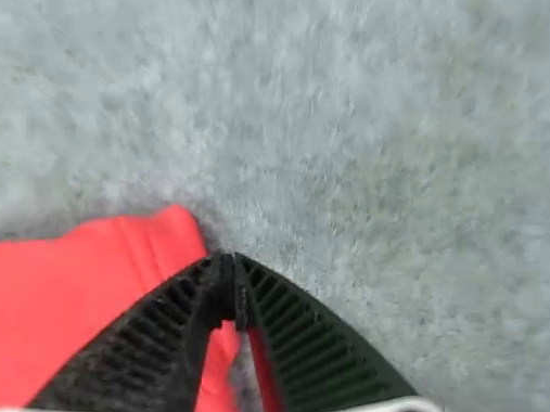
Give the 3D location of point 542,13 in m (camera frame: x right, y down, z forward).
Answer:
(0.104, -0.075, 0.192)

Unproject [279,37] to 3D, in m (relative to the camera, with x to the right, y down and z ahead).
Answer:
(0.002, -0.062, 0.180)

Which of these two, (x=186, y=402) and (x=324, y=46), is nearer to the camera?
(x=186, y=402)

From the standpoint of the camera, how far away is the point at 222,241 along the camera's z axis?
0.585ft

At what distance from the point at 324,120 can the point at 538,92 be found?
0.085 meters

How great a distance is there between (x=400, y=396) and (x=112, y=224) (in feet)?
0.367

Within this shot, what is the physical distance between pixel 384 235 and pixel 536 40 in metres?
0.096

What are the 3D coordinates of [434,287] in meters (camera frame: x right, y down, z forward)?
(0.060, 0.031, 0.188)

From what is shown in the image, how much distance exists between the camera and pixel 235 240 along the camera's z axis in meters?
0.179

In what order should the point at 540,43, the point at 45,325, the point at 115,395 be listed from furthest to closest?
1. the point at 540,43
2. the point at 45,325
3. the point at 115,395

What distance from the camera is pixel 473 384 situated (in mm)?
189

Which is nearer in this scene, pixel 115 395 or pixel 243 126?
pixel 115 395

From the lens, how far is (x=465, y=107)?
190 millimetres

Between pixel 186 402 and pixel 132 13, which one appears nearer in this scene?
pixel 186 402

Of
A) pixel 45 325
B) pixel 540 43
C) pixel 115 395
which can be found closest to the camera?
pixel 115 395

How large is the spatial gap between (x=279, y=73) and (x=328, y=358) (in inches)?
4.56

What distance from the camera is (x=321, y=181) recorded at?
0.600 feet

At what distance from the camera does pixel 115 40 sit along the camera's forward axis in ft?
0.568

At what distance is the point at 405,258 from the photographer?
0.187 m

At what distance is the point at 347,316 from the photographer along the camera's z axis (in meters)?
0.184

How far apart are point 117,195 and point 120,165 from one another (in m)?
0.011

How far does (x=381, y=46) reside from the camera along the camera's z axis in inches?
7.31

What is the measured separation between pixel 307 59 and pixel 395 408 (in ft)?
0.440
